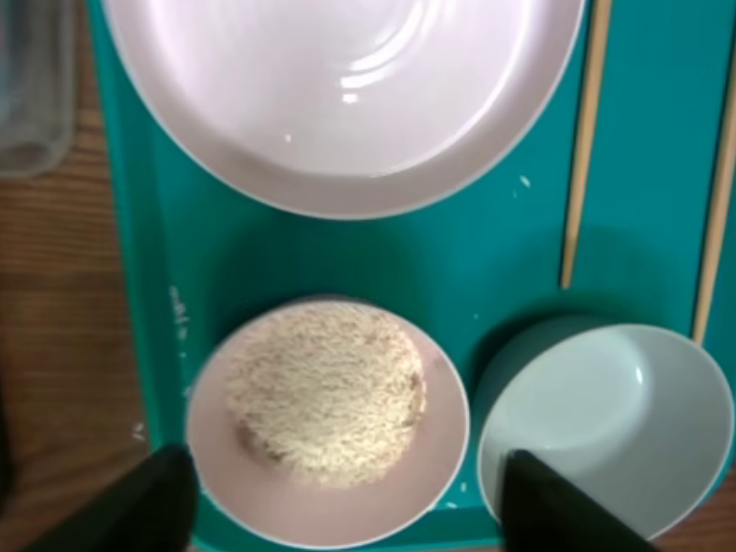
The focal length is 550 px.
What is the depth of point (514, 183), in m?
0.258
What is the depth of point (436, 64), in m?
0.237
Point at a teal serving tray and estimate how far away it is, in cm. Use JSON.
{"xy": [451, 262], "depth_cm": 26.6}
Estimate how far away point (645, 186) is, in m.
0.263
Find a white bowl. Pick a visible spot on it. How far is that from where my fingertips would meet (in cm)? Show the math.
Where the fingertips would meet: at (344, 472), depth ≈ 9.5 cm
White bowl: at (345, 88), depth ≈ 23.8 cm
Ahead = object depth − fingertip depth = 23.8 − 9.5 = 14.3 cm
Right of the fingertips ≈ -0.1 cm
Down from the fingertips ≈ -11.6 cm
Straight-line distance = √(ahead² + right² + down²) = √(14.3² + (-0.1)² + (-11.6)²) = 18.4 cm
